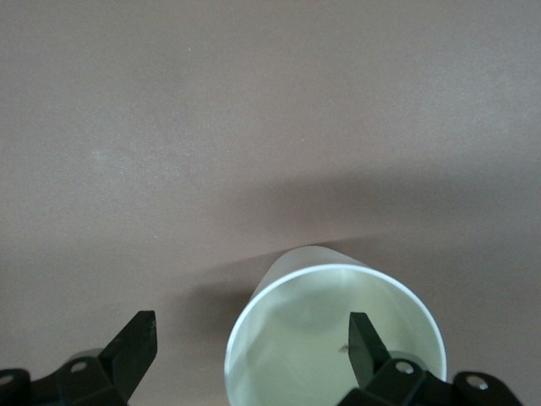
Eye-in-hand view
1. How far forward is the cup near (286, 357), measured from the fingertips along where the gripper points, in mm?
Approx. 11 mm.
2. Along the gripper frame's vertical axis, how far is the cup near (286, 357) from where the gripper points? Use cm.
Down: 2.0 cm.
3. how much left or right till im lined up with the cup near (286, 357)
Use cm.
Right: 1.7 cm.
